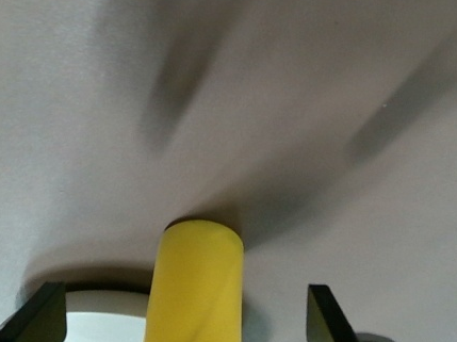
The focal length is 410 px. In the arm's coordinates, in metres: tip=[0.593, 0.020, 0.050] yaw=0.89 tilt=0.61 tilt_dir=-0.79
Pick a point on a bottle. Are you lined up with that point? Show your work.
Bottle: at (191, 312)
Where the gripper would land if lowered vertically: (202, 191)
Offset right in the image ≈ -0.001 m
Offset up in the image ≈ -0.025 m
Image right, in the arm's axes = (cos(yaw), sin(yaw)) = (cos(0.89), sin(0.89)) = (0.629, 0.777)
Image up, in the arm's axes = (-sin(yaw), cos(yaw)) = (-0.777, 0.629)
Move = offset right * image right + offset up * image up = -0.001 * (0.629, 0.777) + (-0.025) * (-0.777, 0.629) = (0.019, -0.017) m
Goal = tip + move = (0.593, 0.020) + (0.019, -0.017) = (0.612, 0.003) m
Length of the move = sqrt(0.019^2 + (-0.017)^2) = 0.025 m
Lined up (within 0.02 m)? 0.025 >= 0.02, so no
